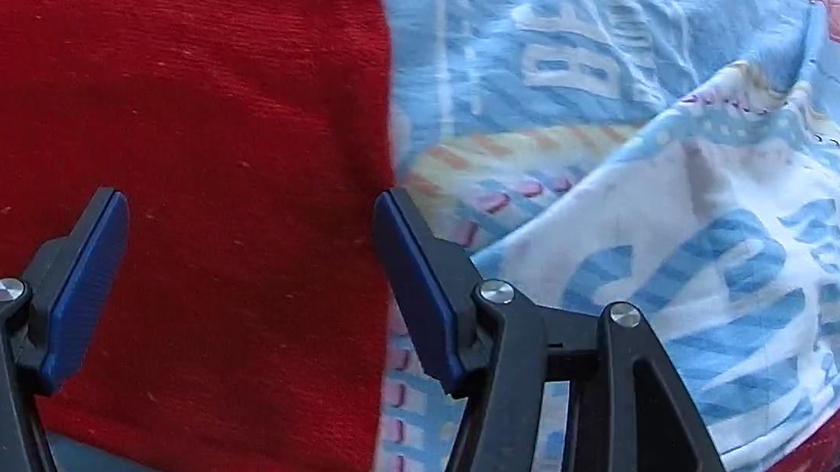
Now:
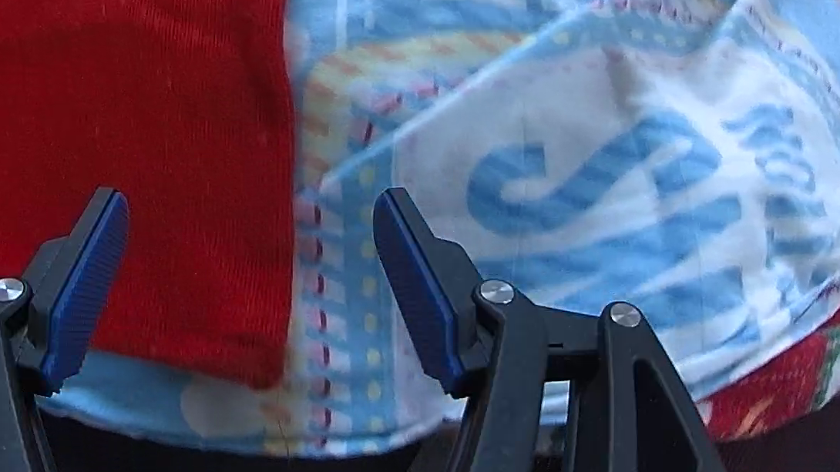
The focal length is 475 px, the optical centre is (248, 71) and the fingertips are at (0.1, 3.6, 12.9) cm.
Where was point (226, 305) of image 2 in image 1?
[305, 425]
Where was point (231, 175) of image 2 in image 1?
[320, 280]
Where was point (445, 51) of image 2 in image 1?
[548, 145]
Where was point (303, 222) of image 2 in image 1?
[393, 331]
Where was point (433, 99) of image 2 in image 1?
[541, 202]
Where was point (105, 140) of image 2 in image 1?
[158, 223]
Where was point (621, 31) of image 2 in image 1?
[697, 123]
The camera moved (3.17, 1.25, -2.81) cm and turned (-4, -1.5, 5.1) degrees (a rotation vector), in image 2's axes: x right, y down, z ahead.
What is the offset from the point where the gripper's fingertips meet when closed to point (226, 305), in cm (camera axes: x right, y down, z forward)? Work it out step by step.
Match in image 1: (305, 425)
Lens distortion: too large to triangulate
Estimated depth ≈ 12.8 cm
Right of the camera ≈ -0.6 cm
Down from the camera ≈ 6.9 cm
Offset = (right, down, depth) - fingertips = (-0.6, 6.9, 12.8) - (0.1, 3.6, 12.9) = (-0.7, 3.3, -0.1) cm
Is that point where the fingertips would close? no
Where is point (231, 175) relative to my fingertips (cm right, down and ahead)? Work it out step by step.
Match in image 1: (320, 280)
Lens distortion: large, but it mostly cancels out here
Corrected for the turn = (320, 280) rotated by (4, 1.5, -5.1) degrees = (347, 235)
Shift in x = 347 - 231 = 116 px
Pixels from centre = 347 - 248 = 99 px
Depth = (focal length * move right - pixels from centre * move ahead) / shift = (475 * 3.17 - 99 * (-2.81)) / 116 = (1505.75 - (-278.19)) / 116 = 1783.94 / 116 = 15.4 cm
Right of the camera = (x - centre x) * depth / focal length = (231 - 248) * 15.4 / 475 = -0.6 cm
Down from the camera = (y - centre y) * depth / focal length = (175 - 71) * 15.4 / 475 = 3.4 cm
Offset = (right, down, depth) - fingertips = (-0.6, 3.4, 15.4) - (0.1, 3.6, 12.9) = (-0.7, -0.2, 2.5) cm
Is that point where the fingertips would close? no
